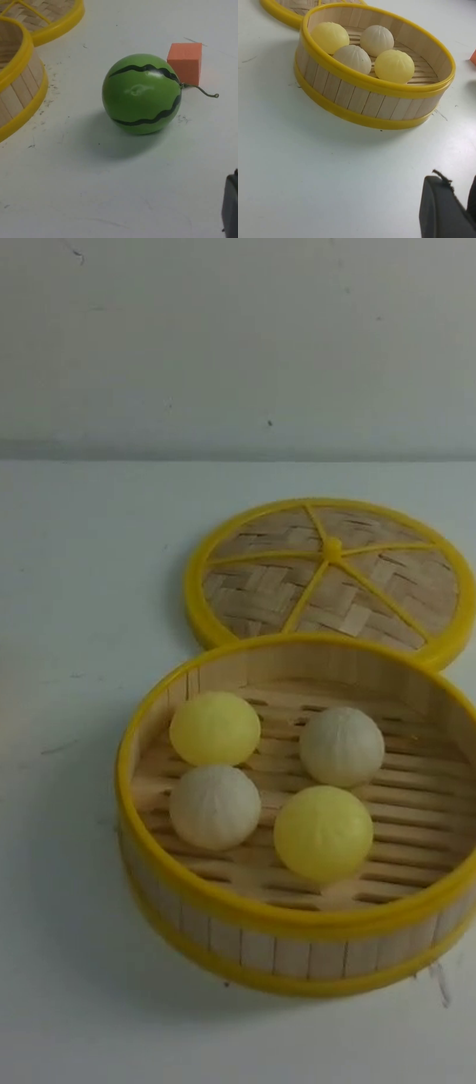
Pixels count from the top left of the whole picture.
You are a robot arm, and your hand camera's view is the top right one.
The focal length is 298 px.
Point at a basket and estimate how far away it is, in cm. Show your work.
Pixel: (372, 99)
Endpoints: (298, 44), (445, 90)
Apparent size = sqrt((445 - 298)**2 + (90 - 44)**2) = 154 px
Actual size ~ 19.9 cm
Depth = focal length * actual size / apparent size = 298 * 19.9 / 154 = 38.5 cm
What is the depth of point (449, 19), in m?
0.77
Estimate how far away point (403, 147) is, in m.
0.37
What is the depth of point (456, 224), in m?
0.09
